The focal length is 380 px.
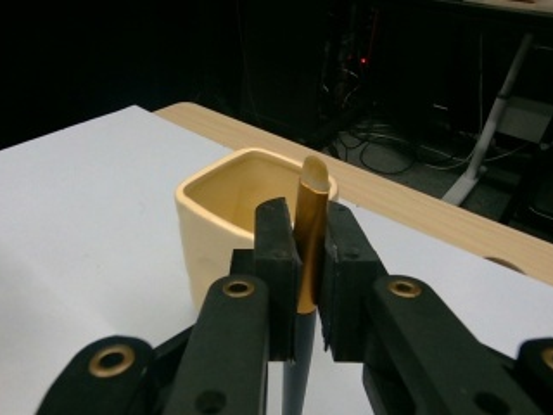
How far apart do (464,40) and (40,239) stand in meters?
1.88

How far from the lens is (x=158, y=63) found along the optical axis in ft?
4.95

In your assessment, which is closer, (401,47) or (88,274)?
(88,274)

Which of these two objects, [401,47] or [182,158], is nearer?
[182,158]

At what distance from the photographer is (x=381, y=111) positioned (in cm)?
213.1

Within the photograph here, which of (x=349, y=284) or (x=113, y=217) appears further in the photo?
(x=113, y=217)

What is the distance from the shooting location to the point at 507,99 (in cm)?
138.7

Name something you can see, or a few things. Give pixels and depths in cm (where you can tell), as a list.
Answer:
- pen (311, 227)
- cup (216, 218): 20.7 cm

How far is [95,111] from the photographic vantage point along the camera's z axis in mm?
1326

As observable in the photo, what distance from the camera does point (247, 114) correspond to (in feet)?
5.77

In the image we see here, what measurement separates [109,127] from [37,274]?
285 millimetres

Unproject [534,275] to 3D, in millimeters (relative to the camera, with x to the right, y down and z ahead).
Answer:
(248, 66, 365)

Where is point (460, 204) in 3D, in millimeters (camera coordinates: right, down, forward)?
(741, -10, 1528)

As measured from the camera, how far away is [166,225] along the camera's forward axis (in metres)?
0.37

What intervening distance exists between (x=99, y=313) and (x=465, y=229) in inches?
14.75

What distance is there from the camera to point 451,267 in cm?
33.8

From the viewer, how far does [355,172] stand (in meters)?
0.51

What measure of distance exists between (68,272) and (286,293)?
30.5 cm
